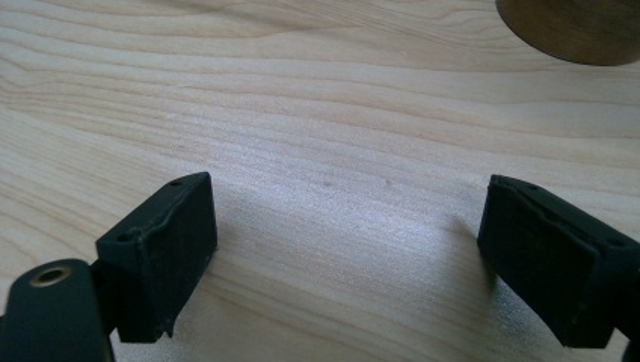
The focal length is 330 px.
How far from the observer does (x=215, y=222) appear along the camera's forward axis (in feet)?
0.324

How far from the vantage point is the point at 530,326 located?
0.090m

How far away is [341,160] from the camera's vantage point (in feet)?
0.372

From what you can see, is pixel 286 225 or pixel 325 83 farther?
pixel 325 83

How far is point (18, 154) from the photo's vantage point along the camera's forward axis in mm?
115

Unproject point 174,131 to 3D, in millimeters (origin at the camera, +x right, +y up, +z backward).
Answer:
(-53, 18, -119)

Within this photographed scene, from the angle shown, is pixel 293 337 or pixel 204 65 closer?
pixel 293 337

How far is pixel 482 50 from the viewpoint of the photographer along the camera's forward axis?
0.452 feet

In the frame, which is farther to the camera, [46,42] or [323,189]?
[46,42]

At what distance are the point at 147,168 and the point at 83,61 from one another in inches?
2.54

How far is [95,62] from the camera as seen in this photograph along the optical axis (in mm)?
135

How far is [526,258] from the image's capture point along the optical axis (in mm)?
72

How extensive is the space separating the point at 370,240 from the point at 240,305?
0.042 meters

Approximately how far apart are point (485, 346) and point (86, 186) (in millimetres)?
132

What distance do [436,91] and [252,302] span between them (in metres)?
0.101

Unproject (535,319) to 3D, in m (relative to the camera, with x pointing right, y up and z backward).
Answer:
(0.060, -0.038, -0.090)

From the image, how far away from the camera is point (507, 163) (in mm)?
113

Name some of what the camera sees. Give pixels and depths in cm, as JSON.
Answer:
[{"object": "bare tabletop", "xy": [325, 113], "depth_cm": 12.3}]
